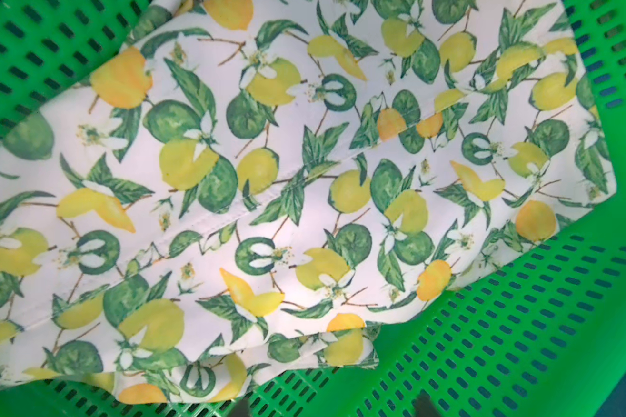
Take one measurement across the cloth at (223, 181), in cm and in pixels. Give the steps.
Physical span ~ 18.9 cm
Edges: (127, 47), (354, 364)
Span in pixels = sqrt((354 - 127)**2 + (364 - 47)**2) = 390 px
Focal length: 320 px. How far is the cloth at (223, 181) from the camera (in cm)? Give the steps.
Distance = focal length * physical span / span in pixels = 320 * 18.9 / 390 = 15.5 cm
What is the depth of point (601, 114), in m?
0.184
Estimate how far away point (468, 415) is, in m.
0.165
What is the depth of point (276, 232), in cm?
16.2
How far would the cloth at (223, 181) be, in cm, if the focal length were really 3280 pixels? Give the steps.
Distance = focal length * physical span / span in pixels = 3280 * 18.9 / 390 = 159.0 cm
